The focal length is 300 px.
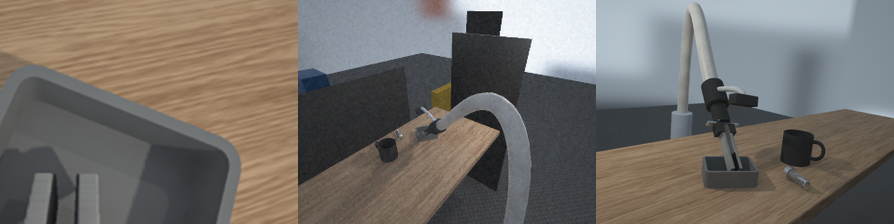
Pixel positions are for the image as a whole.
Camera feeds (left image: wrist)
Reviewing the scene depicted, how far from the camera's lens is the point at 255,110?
208 mm

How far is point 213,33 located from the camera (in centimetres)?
21.6

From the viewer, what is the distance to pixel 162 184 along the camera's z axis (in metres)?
0.17

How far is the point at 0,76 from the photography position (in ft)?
0.53

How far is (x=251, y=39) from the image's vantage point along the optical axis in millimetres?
224

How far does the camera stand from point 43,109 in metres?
0.16

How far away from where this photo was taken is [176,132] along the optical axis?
0.15 m
